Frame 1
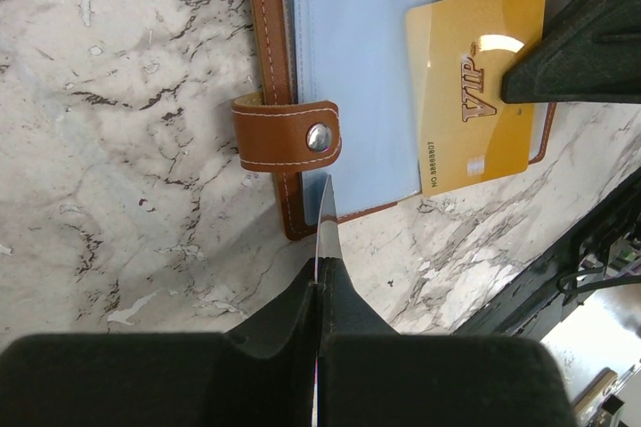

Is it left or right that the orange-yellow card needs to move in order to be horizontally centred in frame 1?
left
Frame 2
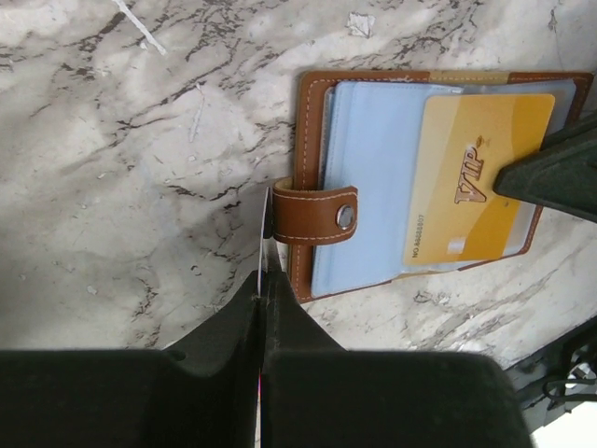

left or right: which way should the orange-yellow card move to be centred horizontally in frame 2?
left
